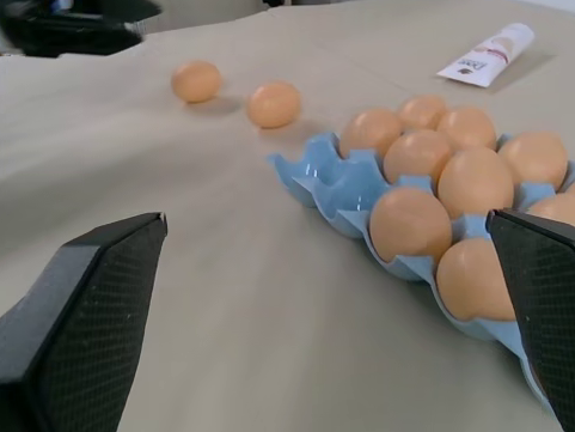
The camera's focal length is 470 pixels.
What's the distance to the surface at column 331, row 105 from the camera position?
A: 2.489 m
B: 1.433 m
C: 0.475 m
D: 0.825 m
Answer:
C
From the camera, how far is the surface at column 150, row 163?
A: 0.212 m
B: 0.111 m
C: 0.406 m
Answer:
C
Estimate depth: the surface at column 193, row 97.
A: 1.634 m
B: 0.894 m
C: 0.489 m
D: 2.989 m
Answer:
C
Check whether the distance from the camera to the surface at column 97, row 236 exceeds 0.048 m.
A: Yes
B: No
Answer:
A
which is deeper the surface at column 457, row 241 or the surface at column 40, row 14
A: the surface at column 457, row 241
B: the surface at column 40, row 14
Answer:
B
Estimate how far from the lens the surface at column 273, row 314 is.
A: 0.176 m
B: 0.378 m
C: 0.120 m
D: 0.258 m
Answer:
D
